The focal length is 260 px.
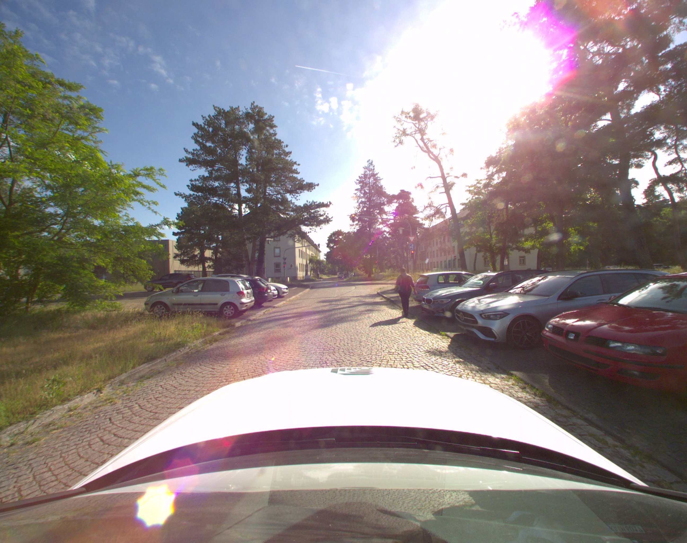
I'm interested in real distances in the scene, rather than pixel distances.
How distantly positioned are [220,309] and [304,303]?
14.5 ft

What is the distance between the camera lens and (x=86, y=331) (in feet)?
23.1

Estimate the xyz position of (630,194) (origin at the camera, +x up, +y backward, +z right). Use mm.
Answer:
(2909, -10067, 11071)

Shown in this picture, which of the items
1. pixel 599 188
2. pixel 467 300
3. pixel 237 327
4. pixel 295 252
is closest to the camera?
pixel 467 300

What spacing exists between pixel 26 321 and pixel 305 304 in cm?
893

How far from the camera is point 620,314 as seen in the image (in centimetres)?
345

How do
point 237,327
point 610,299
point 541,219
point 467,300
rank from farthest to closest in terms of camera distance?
point 541,219
point 237,327
point 467,300
point 610,299

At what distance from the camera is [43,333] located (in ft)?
21.6

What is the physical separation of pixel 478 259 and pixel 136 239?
206 ft

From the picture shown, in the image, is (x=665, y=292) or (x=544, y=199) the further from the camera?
(x=544, y=199)

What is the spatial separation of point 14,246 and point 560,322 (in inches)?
481

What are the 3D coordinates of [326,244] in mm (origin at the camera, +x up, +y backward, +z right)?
(6741, -67886, -5775)

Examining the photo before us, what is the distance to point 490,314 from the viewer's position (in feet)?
17.1

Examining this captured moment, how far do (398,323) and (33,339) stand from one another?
30.1 feet

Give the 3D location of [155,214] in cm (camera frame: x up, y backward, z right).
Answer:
(236, -1116, -837)

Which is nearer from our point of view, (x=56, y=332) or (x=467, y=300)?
(x=467, y=300)

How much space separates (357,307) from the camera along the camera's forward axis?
37.0 ft

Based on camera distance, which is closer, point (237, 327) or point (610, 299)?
point (610, 299)

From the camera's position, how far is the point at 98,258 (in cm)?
1001

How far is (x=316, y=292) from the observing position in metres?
21.3

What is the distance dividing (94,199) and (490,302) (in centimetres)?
1065

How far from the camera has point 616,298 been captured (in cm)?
427

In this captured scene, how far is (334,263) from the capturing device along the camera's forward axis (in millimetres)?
66323
